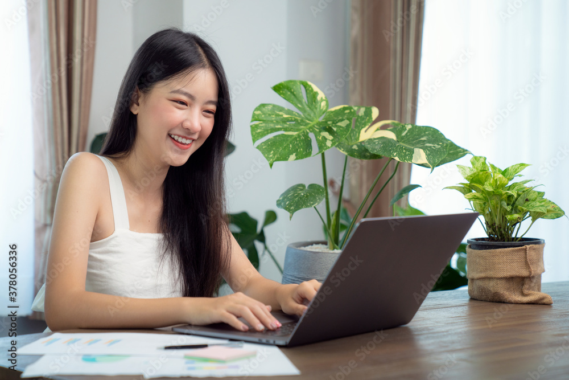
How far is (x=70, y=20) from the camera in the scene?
2350mm

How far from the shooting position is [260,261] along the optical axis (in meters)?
2.78

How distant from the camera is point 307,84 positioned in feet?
4.79

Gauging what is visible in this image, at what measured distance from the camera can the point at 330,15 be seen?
3.07m

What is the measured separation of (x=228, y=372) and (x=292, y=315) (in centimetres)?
37

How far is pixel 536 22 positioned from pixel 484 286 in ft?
5.60

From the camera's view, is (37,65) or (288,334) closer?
(288,334)

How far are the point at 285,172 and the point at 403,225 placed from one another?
2.16 m

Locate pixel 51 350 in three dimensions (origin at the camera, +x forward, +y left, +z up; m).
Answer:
(0.70, 0.33, -0.22)

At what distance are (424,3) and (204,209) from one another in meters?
2.02

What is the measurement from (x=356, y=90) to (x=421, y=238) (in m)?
2.32

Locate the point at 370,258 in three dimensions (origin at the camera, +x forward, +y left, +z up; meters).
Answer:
(0.73, -0.13, -0.10)

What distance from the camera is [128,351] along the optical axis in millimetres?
691

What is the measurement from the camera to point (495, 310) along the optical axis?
1065 mm

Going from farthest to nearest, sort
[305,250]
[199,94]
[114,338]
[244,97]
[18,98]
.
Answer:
1. [244,97]
2. [18,98]
3. [305,250]
4. [199,94]
5. [114,338]

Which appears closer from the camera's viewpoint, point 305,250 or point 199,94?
point 199,94

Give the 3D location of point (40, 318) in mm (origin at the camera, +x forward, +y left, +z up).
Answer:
(2225, 1088, -570)

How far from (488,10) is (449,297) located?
186cm

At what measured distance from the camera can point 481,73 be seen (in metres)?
2.57

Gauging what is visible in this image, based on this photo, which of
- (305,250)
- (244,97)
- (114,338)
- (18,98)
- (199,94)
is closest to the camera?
(114,338)

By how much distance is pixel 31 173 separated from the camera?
2232 mm

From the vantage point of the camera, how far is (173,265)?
4.16 feet

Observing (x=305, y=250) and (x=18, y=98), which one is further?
(x=18, y=98)
